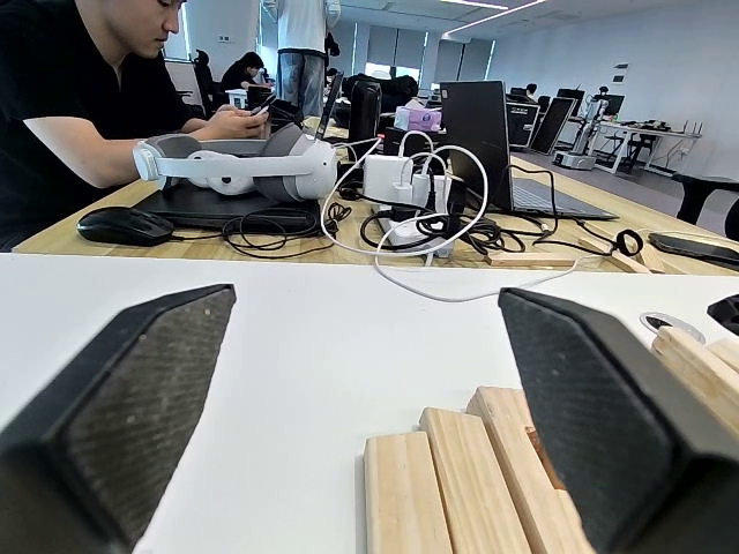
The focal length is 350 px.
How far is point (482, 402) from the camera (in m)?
0.22
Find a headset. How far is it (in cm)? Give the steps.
Position in the image: (291, 166)
Edges: (135, 163), (336, 163)
Size in the image = 336 - 135 = 201 px
Actual size ~ 27.1 cm
Depth = focal length * actual size / size in the image = 350 * 27.1 / 201 = 47.2 cm
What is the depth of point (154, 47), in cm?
73.5
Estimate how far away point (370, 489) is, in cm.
17.4
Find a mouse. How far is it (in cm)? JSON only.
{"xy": [113, 225], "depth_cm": 40.7}
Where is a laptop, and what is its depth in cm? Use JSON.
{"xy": [522, 199], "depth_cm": 77.4}
